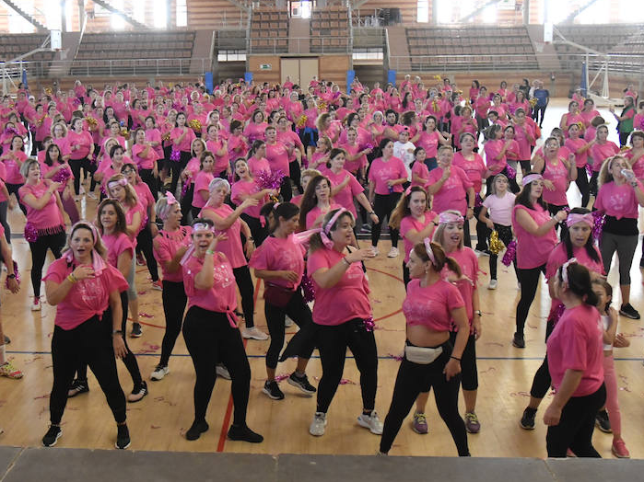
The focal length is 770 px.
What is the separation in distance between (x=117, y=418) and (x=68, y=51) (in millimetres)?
29573

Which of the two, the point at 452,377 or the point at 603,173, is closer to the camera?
the point at 452,377

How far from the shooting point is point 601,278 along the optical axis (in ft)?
17.1

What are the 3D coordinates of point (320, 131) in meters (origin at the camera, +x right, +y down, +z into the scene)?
(-0.04, -1.77, 12.37)

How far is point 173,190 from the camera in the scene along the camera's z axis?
12.5 metres

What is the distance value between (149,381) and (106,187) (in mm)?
1877

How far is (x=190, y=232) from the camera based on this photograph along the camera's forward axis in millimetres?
7072

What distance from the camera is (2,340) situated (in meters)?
6.14

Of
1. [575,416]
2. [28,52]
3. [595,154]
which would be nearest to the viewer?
[575,416]

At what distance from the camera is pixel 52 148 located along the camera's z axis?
9071 mm

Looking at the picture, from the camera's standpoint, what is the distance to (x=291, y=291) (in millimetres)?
6351

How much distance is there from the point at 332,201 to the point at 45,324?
3.46 metres

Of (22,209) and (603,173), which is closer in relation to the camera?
(603,173)

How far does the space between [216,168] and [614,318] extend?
5.29 m

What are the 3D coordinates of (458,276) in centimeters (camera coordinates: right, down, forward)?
(88, 22, 526)

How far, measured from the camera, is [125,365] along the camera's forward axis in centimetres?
642

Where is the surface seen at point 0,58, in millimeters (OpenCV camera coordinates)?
(-13926, -7899, 31233)

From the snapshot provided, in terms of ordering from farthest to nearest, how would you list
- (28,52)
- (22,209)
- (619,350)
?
1. (28,52)
2. (22,209)
3. (619,350)

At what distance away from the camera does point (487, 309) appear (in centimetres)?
878

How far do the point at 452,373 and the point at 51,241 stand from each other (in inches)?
191

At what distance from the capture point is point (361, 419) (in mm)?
6092

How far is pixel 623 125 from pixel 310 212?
10.8 m

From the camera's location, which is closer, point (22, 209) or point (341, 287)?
point (341, 287)
